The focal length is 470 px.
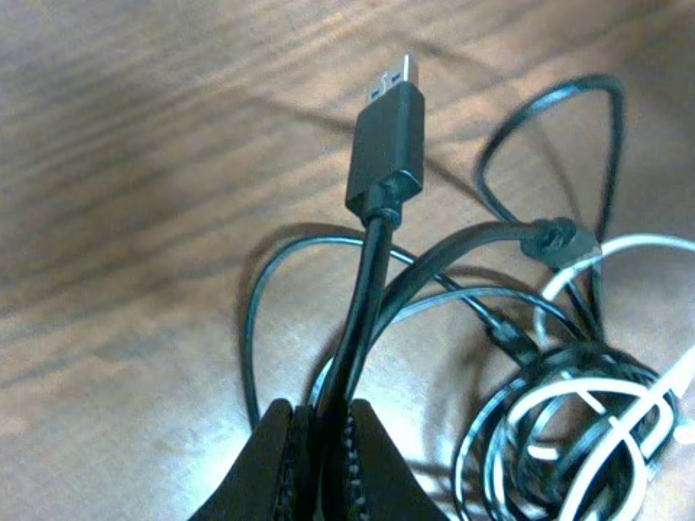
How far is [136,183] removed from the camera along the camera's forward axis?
0.18m

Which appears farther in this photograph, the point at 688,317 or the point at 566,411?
the point at 688,317

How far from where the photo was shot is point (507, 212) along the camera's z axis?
0.22 m

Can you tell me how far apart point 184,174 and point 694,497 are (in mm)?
276

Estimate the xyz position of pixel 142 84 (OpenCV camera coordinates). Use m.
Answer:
(-0.085, -0.073, 0.189)

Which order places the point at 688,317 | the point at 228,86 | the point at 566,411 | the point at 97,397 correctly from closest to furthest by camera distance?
the point at 97,397 → the point at 228,86 → the point at 566,411 → the point at 688,317

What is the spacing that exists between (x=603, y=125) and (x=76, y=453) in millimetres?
278

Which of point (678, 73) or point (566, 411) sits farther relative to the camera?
point (678, 73)

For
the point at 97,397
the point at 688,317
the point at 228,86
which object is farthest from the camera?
the point at 688,317

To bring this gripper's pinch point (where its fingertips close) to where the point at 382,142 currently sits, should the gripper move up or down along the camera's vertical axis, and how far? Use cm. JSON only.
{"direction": "up", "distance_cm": 6.0}

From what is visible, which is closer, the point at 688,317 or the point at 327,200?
the point at 327,200

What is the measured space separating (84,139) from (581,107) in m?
0.23

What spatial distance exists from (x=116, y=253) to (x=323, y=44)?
128mm

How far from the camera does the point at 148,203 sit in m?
0.18

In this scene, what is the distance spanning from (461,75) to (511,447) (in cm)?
16.7

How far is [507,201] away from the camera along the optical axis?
0.732ft

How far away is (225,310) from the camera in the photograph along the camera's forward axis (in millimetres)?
188

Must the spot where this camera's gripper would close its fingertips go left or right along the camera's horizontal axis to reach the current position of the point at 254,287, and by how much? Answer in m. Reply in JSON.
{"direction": "left", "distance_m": 0.032}

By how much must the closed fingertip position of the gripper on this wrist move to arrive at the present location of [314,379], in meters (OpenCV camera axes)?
(-0.007, 0.015, 0.099)

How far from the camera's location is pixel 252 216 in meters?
0.20

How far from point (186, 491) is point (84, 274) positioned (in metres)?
0.09

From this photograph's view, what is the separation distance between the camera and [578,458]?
19.8cm

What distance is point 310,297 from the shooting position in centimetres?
19.7

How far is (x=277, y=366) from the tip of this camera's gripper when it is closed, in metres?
0.10

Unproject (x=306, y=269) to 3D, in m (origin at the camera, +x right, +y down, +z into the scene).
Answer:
(-0.018, 0.004, 0.198)

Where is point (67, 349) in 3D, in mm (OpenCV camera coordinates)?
(-107, 34, 173)

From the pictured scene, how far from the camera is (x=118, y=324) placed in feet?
0.58
